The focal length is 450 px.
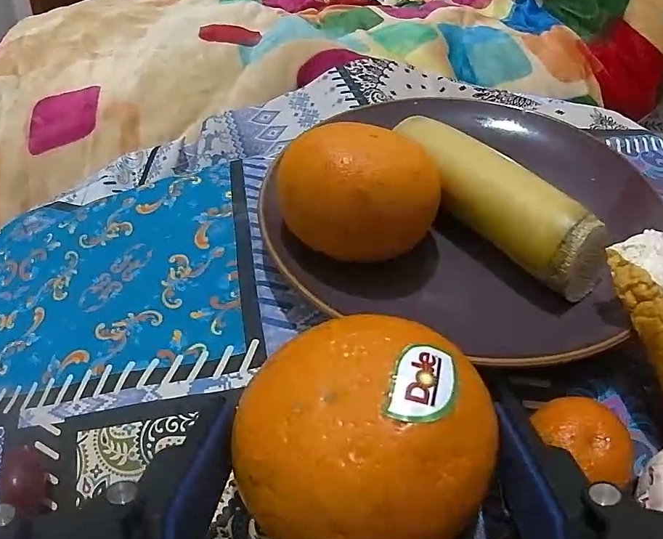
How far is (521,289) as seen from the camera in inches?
6.48

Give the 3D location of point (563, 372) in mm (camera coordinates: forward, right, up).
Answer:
(142, 83, -37)

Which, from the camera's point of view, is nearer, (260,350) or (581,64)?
(260,350)

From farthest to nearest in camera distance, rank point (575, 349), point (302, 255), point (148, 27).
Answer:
point (148, 27) > point (302, 255) > point (575, 349)

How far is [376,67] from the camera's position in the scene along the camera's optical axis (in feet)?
1.25

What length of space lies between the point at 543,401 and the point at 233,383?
0.11m

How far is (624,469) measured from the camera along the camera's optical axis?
9.2 cm

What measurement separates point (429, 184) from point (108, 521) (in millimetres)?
147

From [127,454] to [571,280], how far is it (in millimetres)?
171

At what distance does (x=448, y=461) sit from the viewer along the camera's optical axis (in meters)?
0.08

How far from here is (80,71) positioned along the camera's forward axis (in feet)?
1.48

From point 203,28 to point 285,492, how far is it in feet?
1.91

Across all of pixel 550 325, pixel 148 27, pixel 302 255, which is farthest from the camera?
pixel 148 27

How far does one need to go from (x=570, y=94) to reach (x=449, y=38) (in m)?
0.17

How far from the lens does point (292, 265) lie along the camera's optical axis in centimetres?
16.5

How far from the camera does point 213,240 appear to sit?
8.15 inches

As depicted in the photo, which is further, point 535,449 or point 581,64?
point 581,64

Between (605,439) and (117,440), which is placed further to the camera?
(117,440)

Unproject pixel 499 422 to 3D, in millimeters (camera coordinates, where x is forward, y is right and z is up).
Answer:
(96, 39, -36)

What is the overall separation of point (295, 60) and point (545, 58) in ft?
1.07

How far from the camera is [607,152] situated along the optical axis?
21.1cm

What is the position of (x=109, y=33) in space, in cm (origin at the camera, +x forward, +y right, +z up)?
(53.6, -33.4, 35.0)

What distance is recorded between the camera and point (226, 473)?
0.313 feet
